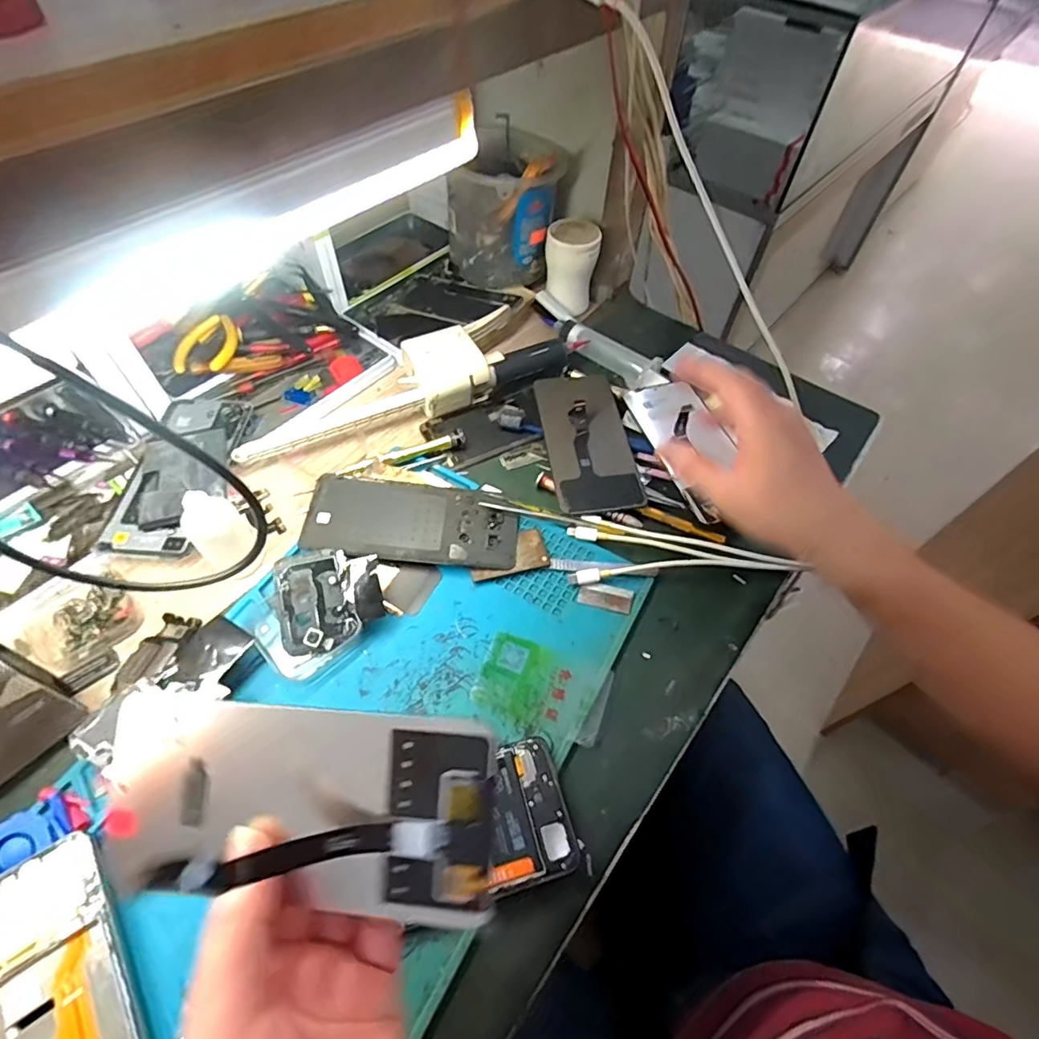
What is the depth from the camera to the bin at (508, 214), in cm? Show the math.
Edges: (505, 117), (505, 290)
True span across the line of sight: about 18.3 cm
Span in the image = 290 - 117 = 173 px
Focal length: about 550 px
Distance from the camera = focal length * true span / span in the image = 550 * 18.3 / 173 = 58.2 cm
